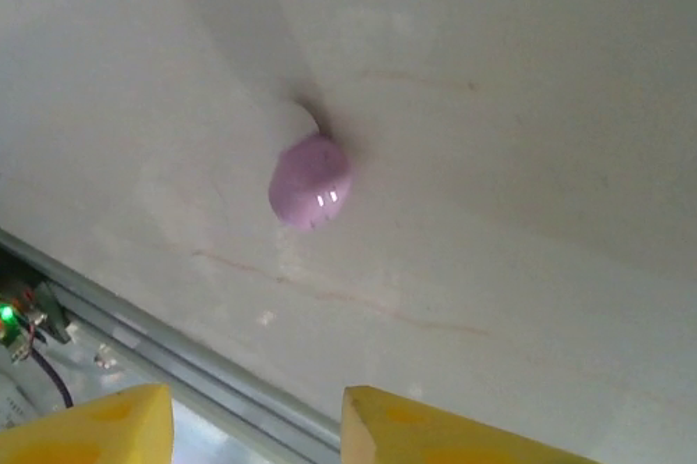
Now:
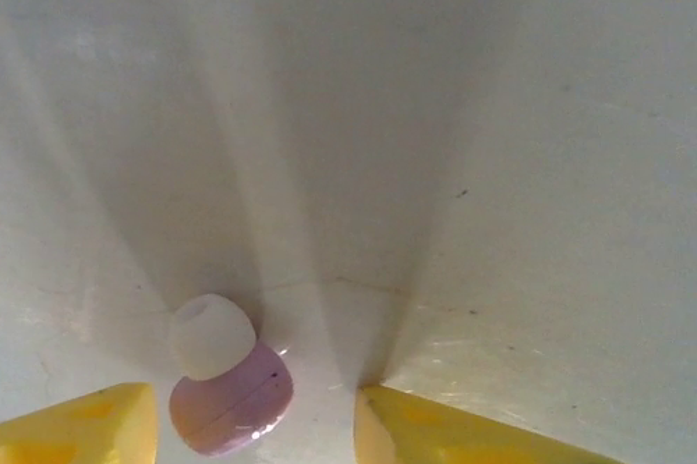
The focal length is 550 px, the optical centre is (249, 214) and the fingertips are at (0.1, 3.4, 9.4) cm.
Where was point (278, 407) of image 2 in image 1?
[333, 177]
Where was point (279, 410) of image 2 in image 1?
[335, 179]
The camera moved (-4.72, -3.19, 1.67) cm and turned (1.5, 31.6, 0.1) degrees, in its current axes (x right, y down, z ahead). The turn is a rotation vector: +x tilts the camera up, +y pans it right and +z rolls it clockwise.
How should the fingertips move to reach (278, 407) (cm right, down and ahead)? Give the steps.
Match in image 1: (333, 177)
Lens distortion: small
Corrected for the turn = (333, 177) rotated by (-1.5, -31.6, -0.1) degrees = (17, 190)
Disparity in x = 17 - 278 = -261 px
Pixels from centre = 17 - 249 = -232 px
Depth = (focal length * move right - pixels from centre * move ahead) / disparity = (550 * (-4.72) - (-232) * 1.67) / (-261) = (-2596 - (-387.44)) / (-261) = -2208.56 / (-261) = 8.5 cm
Right of the camera = (x - centre x) * depth / focal length = (278 - 249) * 8.5 / 550 = 0.4 cm
Down from the camera = (y - centre y) * depth / focal length = (407 - 214) * 8.5 / 550 = 3.0 cm
Offset = (right, down, depth) - fingertips = (0.4, 3.0, 8.5) - (0.1, 3.4, 9.4) = (0.3, -0.4, -0.9) cm
Would closing now pinch that exact spot? yes
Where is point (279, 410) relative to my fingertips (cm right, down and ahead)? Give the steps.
Match in image 1: (335, 179)
Lens distortion: small
Corrected for the turn = (335, 179) rotated by (-1.5, -31.6, -0.1) degrees = (19, 192)
Disparity in x = 19 - 279 = -260 px
Pixels from centre = 19 - 249 = -230 px
Depth = (focal length * move right - pixels from centre * move ahead) / disparity = (550 * (-4.72) - (-230) * 1.67) / (-260) = (-2596 - (-384.1)) / (-260) = -2211.9 / (-260) = 8.5 cm
Right of the camera = (x - centre x) * depth / focal length = (279 - 249) * 8.5 / 550 = 0.5 cm
Down from the camera = (y - centre y) * depth / focal length = (410 - 214) * 8.5 / 550 = 3.0 cm
Offset = (right, down, depth) - fingertips = (0.5, 3.0, 8.5) - (0.1, 3.4, 9.4) = (0.4, -0.4, -0.9) cm
Would closing now pinch that exact spot? yes
